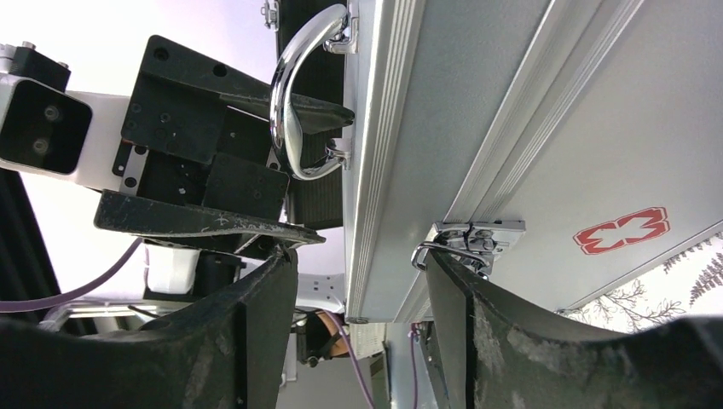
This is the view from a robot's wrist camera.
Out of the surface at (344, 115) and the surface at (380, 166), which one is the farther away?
the surface at (344, 115)

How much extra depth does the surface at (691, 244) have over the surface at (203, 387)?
~107 mm

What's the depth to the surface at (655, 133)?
~106 mm

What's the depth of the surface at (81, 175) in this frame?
~208 mm

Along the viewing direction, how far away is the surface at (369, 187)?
~121 mm

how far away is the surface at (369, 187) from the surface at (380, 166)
~11 mm

